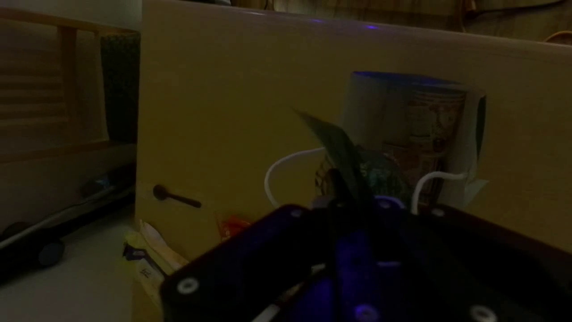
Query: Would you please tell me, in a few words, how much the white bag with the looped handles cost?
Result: Can't tell from the photo.
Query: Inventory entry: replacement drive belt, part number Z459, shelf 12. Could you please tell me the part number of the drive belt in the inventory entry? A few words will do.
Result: Part number Z459
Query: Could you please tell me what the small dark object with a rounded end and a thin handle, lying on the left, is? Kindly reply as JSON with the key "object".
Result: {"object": "spoon"}
Query: Looking at this photo, what's the depth of pixel (23, 209)? Round it. Tell me briefly.
Result: Around 117 cm.
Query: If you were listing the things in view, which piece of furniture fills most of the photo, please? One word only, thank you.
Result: Table
